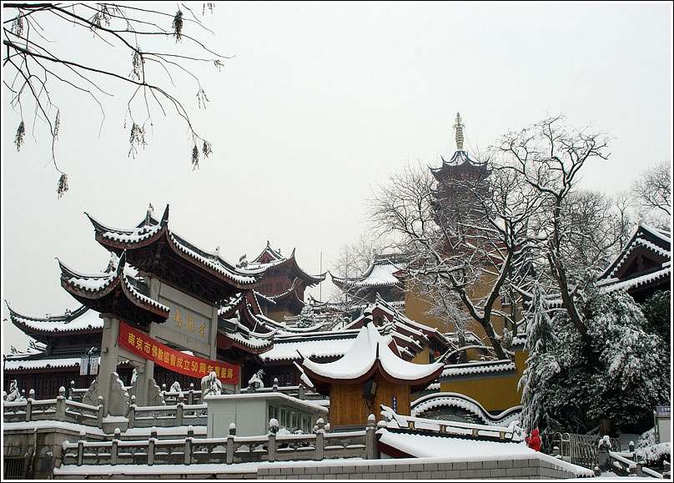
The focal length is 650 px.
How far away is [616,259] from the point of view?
2105cm

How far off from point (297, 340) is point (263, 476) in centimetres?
1734

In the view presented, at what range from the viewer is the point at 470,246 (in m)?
28.0

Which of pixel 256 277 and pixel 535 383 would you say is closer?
pixel 535 383

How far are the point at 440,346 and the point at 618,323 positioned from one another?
1713 cm

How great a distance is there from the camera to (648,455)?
14812 mm

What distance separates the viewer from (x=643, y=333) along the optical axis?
1705cm

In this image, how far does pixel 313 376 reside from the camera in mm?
13883

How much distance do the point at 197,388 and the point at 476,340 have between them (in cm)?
1313

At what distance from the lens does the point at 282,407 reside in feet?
48.2

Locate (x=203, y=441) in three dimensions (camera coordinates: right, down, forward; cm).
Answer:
(-265, 399, 1298)

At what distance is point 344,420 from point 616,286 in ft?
36.2

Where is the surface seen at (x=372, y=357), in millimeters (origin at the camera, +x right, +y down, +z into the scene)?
(778, 2544, 14289)

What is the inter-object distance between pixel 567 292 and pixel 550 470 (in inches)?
349

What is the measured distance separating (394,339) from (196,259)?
407 inches

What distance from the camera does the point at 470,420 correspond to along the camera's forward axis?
70.3 feet

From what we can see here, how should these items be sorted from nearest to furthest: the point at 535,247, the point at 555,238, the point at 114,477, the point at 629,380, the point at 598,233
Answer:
the point at 114,477
the point at 629,380
the point at 555,238
the point at 535,247
the point at 598,233

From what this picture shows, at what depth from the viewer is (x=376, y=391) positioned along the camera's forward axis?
13984mm

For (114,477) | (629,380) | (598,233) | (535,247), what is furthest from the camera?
(598,233)

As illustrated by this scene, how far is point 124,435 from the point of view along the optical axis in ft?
50.8

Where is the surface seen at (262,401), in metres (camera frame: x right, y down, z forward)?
(-1.59, 3.40, 13.84)

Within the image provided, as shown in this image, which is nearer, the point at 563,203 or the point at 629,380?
the point at 629,380
